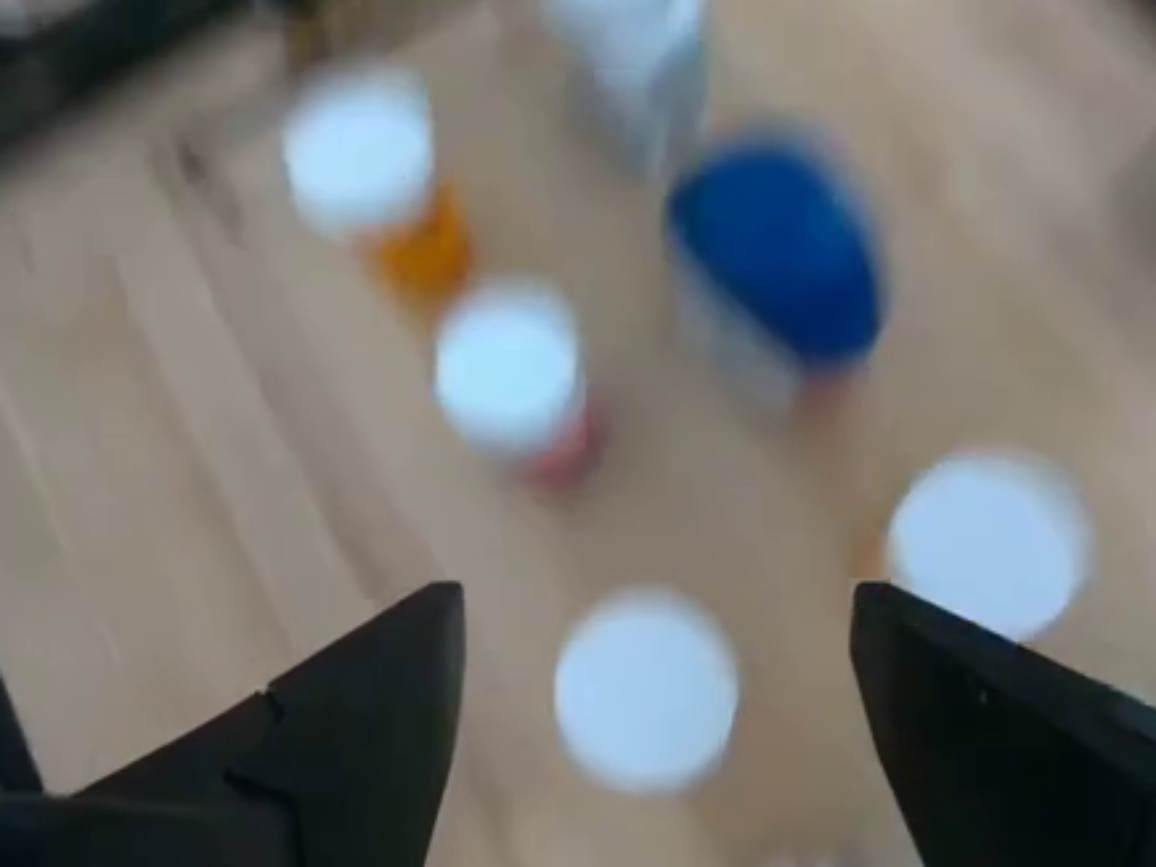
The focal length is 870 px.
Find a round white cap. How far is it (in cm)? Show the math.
Location: (361, 131)
Edge pixels: (285, 163), (431, 139)
Size in pixels = √((431 - 285)² + (163 - 139)²) = 148 px
Real size ≈ 4.5 cm
Distance from the camera = focal length × real size / size in pixels = 870 × 4.5 / 148 = 26.5 cm
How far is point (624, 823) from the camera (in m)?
0.265
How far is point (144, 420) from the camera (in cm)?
48.1
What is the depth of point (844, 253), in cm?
20.7
